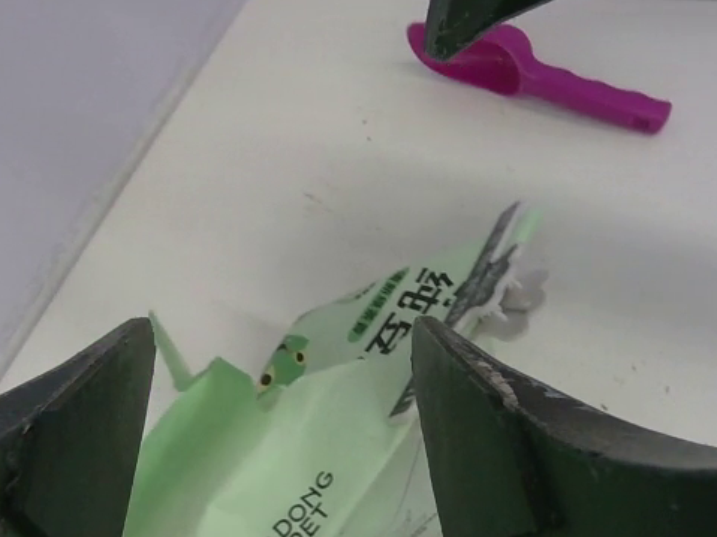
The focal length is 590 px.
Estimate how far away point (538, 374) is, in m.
0.41
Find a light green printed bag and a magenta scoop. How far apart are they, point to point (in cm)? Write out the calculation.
Light green printed bag: pixel (285, 494), depth ~ 23.6 cm
Magenta scoop: pixel (500, 65), depth ~ 50.4 cm
Offset across the image ~ 32.1 cm
Depth offset = 50.4 - 23.6 = 26.8 cm
Straight-line distance = sqrt(offset across the image**2 + depth offset**2) = sqrt(32.1**2 + 26.8**2) = 41.8 cm
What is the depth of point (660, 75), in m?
0.47
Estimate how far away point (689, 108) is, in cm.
45.3
